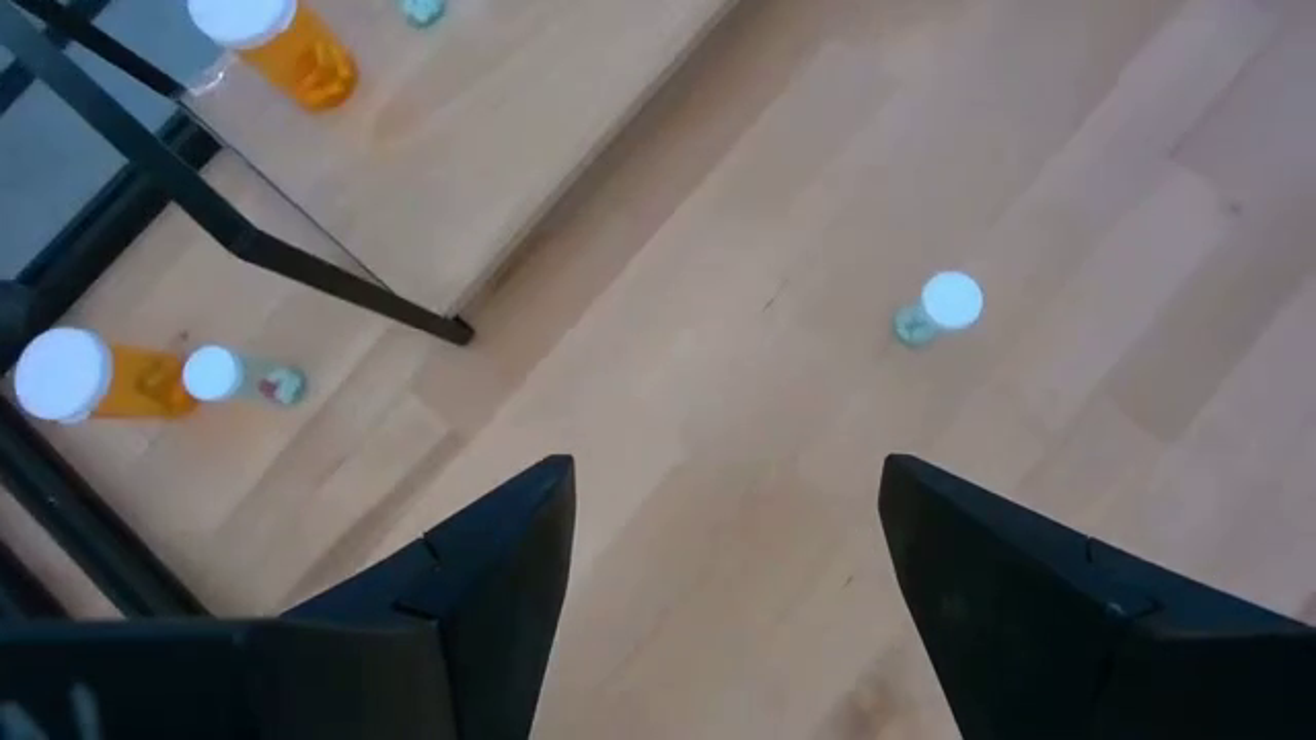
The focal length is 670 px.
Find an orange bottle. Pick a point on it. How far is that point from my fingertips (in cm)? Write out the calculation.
Where the fingertips would meet: at (725, 492), depth ≈ 11.0 cm
Orange bottle: at (85, 377), depth ≈ 31.7 cm
Forward = object depth - fingertip depth = 31.7 - 11.0 = 20.7 cm
Right of the fingertips ≈ -28.9 cm
Down from the fingertips ≈ -1.9 cm
Total distance = √(forward² + right² + down²) = √(20.7² + (-28.9)² + (-1.9)²) = 35.6 cm
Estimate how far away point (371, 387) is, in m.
0.377
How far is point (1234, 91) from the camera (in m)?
0.364
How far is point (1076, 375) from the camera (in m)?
0.352
